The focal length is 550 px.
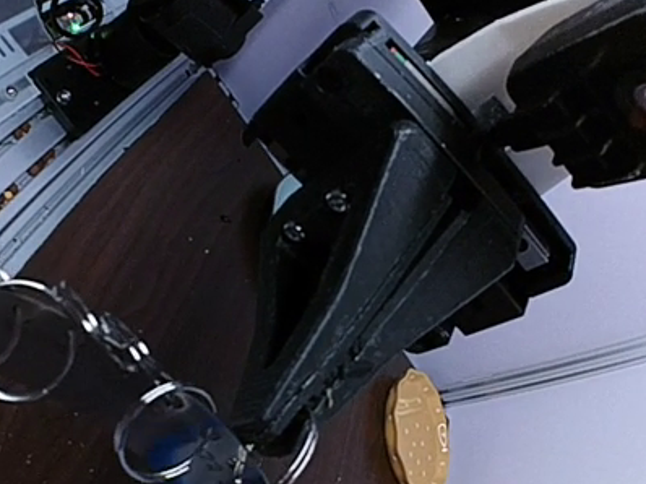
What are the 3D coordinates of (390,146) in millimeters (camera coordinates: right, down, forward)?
(16, -22, 126)

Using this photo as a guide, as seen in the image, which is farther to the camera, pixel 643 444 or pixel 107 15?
pixel 643 444

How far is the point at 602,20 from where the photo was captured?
8.7cm

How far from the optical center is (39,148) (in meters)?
0.379

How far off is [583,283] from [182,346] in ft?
2.000

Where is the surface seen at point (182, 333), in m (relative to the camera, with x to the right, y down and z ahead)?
(-0.119, 0.078, 0.455)

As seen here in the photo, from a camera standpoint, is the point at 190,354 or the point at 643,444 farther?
the point at 643,444

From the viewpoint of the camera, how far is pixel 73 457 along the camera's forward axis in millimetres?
325

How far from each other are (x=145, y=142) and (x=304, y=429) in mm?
430

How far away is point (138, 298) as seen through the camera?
42.4 cm

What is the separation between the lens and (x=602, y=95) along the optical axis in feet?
0.315

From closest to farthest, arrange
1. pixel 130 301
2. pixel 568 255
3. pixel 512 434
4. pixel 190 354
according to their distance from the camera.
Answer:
pixel 568 255 → pixel 130 301 → pixel 190 354 → pixel 512 434

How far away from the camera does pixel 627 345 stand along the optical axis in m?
0.819

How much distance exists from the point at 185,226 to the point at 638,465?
2.327ft

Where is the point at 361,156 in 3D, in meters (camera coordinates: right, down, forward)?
(0.010, -0.022, 0.141)

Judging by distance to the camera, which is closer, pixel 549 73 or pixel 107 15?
pixel 549 73

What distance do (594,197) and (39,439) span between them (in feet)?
2.284

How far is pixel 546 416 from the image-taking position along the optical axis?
83.7 cm

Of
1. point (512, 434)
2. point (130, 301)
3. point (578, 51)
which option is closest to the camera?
point (578, 51)

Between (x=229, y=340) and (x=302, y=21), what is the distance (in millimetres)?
385

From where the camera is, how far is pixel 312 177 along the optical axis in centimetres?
17.2

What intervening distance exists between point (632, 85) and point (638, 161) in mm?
19

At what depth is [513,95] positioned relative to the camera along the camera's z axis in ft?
0.372
